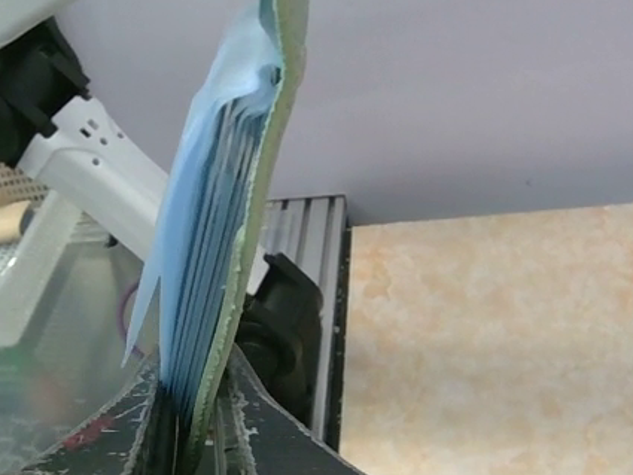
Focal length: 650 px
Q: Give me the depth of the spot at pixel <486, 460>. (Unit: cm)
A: It's 52.7 cm away.
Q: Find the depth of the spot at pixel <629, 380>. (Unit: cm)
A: Around 56.7 cm.
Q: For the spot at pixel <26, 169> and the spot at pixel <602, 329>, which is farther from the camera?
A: The spot at pixel <602, 329> is farther.
